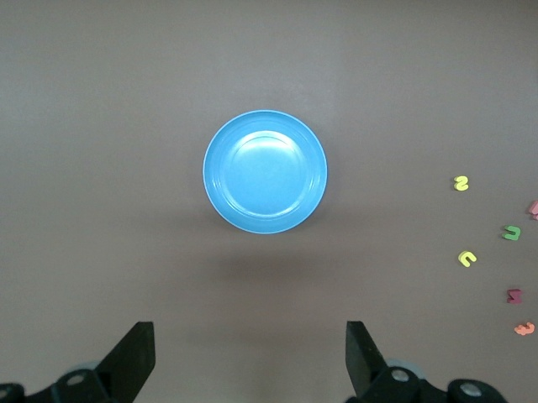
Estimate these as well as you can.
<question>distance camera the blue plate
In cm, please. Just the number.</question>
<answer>53.1</answer>
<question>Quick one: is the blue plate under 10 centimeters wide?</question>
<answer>No.</answer>
